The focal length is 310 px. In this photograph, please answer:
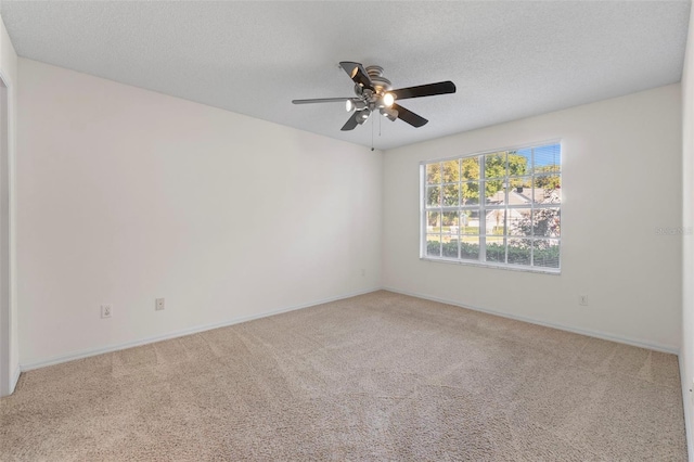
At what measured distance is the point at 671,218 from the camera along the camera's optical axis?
2.93m

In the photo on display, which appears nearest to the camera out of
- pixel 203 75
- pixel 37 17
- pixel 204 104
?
pixel 37 17

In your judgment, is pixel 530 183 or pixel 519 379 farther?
pixel 530 183

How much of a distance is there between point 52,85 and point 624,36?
4420 mm

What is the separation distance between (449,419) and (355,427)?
0.60 metres

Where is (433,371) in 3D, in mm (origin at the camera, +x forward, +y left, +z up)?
(2586, -708, -1154)

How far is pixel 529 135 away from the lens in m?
3.84

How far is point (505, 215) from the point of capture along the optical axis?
420 cm

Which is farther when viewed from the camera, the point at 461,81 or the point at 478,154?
the point at 478,154

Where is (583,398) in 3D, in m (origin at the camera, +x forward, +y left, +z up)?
(2.18, -1.64, -1.16)

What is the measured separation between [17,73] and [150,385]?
8.78ft

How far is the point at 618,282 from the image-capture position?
3.23 metres

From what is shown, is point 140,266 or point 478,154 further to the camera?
point 478,154

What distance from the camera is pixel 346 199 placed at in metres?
5.05

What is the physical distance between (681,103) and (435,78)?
219 centimetres

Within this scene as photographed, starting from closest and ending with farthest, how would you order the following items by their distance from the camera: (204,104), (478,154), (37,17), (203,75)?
1. (37,17)
2. (203,75)
3. (204,104)
4. (478,154)

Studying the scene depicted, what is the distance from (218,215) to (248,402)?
7.19 feet

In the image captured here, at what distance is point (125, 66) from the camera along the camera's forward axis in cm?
266

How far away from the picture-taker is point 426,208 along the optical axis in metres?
5.09

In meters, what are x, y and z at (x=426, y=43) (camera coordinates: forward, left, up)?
(2.27, -0.58, 1.35)

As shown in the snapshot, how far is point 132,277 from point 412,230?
3.82 meters

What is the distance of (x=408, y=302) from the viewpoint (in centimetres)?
477

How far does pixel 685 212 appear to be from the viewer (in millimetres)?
2305
